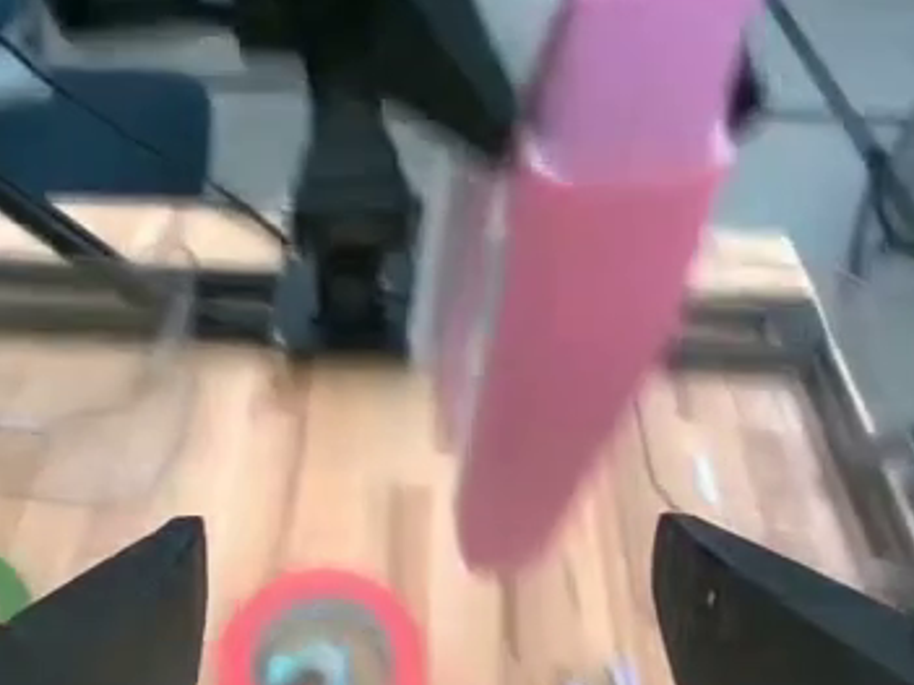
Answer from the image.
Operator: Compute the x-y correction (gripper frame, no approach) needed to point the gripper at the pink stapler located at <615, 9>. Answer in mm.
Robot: 25 millimetres to the right / 66 millimetres up
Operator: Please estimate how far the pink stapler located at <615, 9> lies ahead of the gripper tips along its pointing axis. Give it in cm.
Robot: approximately 3.1 centimetres
